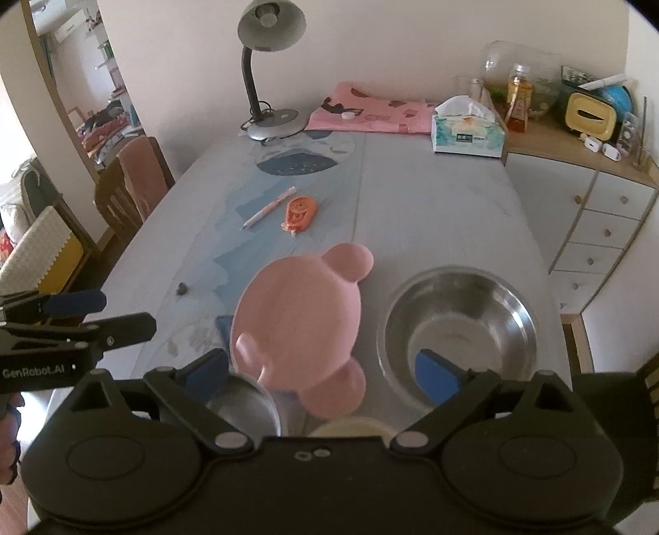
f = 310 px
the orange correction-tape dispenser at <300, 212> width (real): 50 mm
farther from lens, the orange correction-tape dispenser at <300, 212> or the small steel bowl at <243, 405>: the orange correction-tape dispenser
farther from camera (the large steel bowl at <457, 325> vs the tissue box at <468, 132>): the tissue box
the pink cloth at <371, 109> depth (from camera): 786 mm
